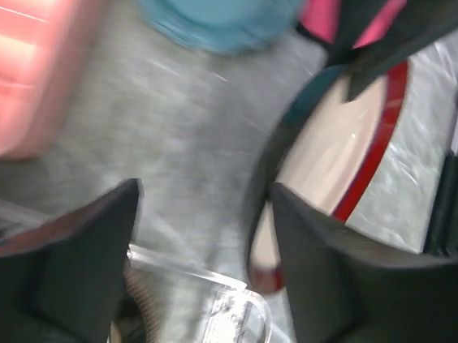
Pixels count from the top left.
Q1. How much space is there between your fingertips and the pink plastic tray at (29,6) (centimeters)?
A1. ~30.2 centimeters.

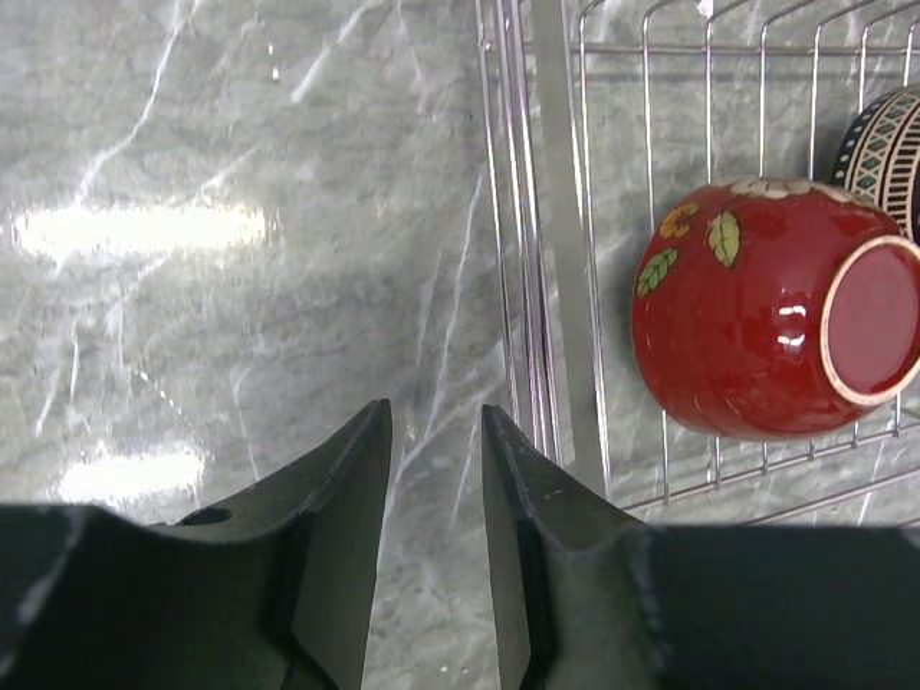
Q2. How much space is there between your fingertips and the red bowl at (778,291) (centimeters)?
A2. ~12.6 centimeters.

